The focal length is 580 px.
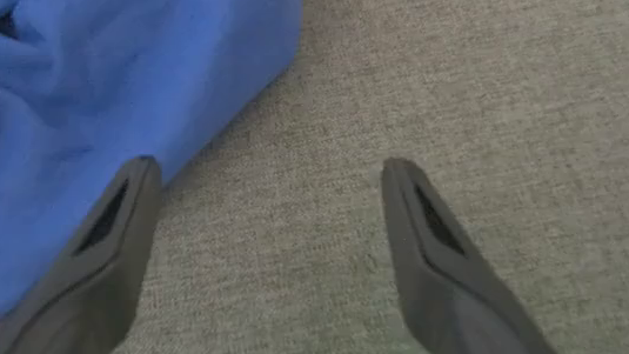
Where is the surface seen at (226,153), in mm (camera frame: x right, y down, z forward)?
(-25, -7, 162)

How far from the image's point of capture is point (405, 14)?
0.181m

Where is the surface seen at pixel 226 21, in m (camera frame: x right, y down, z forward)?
(-0.023, -0.039, 0.144)

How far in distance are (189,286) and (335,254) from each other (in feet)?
0.120

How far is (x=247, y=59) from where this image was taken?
153mm

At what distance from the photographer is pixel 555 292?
14.0cm

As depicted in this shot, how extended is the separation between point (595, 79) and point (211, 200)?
11.0 cm

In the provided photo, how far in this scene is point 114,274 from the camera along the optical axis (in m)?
0.082

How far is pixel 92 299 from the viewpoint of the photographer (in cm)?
7.9

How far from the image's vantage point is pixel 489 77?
168mm

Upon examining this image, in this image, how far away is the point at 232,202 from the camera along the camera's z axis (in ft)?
0.509

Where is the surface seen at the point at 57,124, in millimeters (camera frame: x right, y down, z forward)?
(-70, -14, 153)

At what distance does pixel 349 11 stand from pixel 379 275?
86 mm

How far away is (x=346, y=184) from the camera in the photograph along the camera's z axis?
15.5cm

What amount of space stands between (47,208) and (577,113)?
0.466 ft

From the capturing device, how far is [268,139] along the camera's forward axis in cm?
16.3

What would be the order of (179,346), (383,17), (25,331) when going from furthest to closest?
(383,17) → (179,346) → (25,331)

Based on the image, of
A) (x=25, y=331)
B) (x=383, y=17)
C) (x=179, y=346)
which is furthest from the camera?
(x=383, y=17)

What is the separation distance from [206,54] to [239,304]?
0.062 metres

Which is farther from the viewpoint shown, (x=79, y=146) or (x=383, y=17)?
(x=383, y=17)

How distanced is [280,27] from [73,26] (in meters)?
0.055

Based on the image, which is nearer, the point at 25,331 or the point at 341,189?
the point at 25,331
